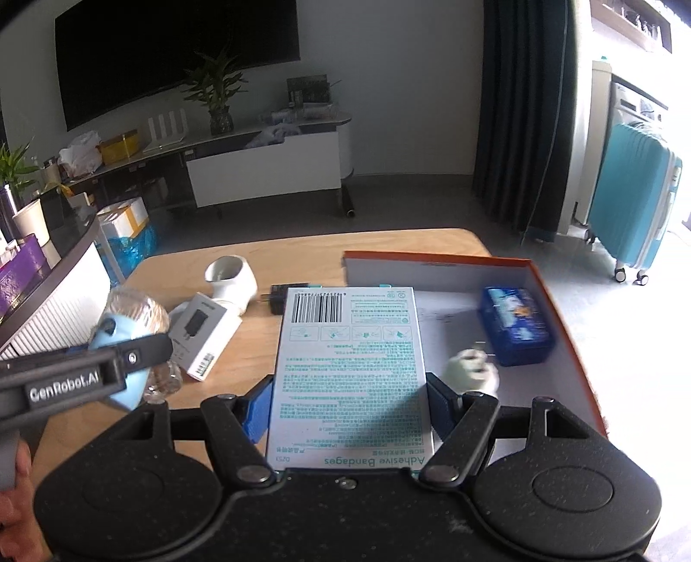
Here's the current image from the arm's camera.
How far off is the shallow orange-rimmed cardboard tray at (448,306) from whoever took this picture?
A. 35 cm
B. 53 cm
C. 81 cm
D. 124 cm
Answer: A.
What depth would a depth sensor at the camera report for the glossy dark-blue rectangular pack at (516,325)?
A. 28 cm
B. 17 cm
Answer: A.
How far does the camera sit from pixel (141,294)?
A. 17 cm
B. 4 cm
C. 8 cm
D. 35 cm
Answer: A.
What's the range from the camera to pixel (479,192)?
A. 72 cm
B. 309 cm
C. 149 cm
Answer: C.
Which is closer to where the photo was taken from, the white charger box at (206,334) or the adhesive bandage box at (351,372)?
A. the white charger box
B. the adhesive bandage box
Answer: B.
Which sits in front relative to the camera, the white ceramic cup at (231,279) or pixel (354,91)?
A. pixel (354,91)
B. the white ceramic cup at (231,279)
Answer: B.
